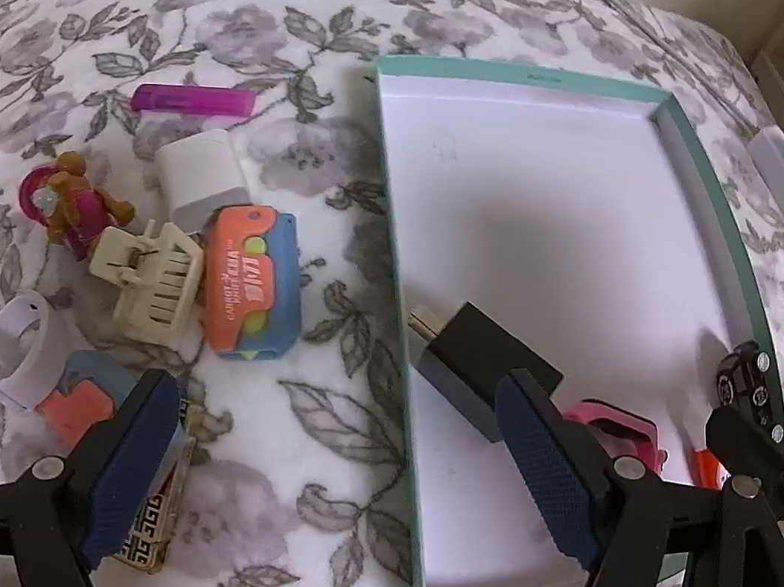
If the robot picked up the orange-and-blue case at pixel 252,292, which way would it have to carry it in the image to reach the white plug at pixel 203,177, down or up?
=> Up
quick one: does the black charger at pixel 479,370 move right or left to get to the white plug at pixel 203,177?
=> Left
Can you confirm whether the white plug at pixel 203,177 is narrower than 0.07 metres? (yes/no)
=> Yes
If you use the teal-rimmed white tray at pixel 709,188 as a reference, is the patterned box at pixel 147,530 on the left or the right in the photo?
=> Left
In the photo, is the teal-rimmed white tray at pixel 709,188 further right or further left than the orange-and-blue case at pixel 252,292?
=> Right
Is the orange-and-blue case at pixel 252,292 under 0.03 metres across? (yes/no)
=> No
